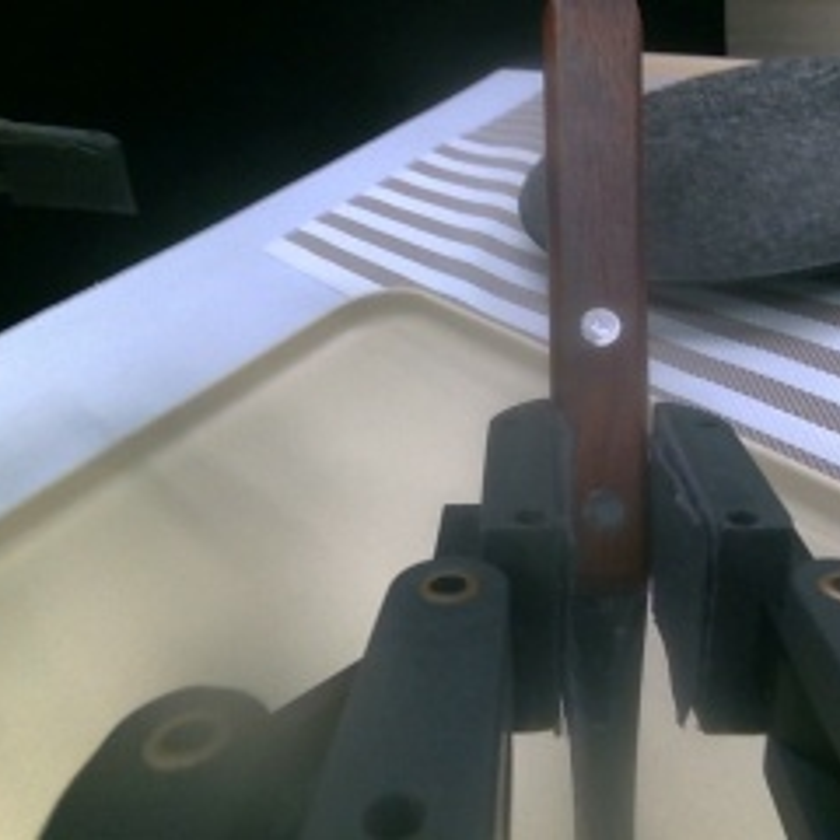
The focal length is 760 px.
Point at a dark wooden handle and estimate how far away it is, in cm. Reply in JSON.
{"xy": [600, 197], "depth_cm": 9.3}
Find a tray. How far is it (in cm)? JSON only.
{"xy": [194, 568], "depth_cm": 24.8}
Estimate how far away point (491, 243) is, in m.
0.370
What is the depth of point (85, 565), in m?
0.261
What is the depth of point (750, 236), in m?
0.303
